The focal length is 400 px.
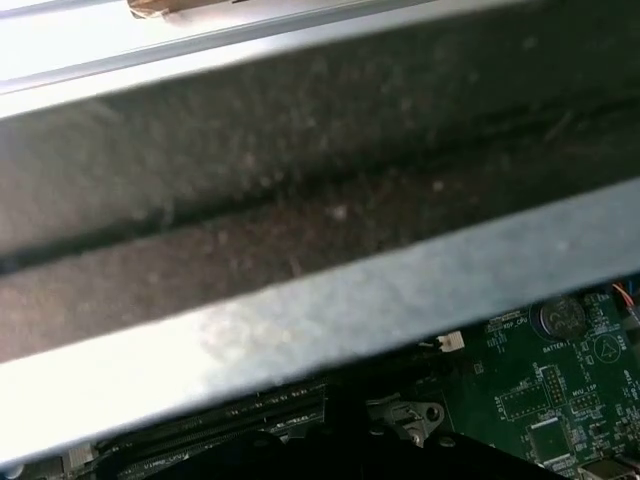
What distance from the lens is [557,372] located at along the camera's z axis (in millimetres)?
171

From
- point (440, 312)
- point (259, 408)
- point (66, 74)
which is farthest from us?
point (66, 74)

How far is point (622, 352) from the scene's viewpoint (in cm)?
17.5

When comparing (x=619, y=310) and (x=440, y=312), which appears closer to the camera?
(x=440, y=312)

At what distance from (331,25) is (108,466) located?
0.229 meters

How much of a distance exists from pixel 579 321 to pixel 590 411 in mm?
39

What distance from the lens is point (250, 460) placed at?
8.3 cm

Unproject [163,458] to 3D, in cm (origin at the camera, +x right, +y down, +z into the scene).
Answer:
(-6.3, 8.5, 15.6)

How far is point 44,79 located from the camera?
198 millimetres

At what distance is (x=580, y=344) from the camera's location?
6.85 inches

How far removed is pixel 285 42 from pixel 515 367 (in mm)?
195

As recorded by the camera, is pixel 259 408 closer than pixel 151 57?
Yes

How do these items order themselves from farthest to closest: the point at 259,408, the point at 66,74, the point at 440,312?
the point at 66,74 > the point at 259,408 > the point at 440,312

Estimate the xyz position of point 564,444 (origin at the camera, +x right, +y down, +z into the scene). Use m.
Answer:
(0.104, 0.085, 0.166)

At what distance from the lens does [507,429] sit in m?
0.166

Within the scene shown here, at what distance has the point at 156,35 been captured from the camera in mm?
204

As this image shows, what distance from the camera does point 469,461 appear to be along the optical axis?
8.0cm

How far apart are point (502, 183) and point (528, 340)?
175 millimetres

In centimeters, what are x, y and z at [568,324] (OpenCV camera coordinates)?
(10.7, 3.4, 16.9)

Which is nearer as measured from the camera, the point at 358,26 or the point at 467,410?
the point at 467,410

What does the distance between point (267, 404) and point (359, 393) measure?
0.038 meters

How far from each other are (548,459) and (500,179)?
0.624 ft

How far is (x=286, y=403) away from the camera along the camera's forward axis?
0.161m
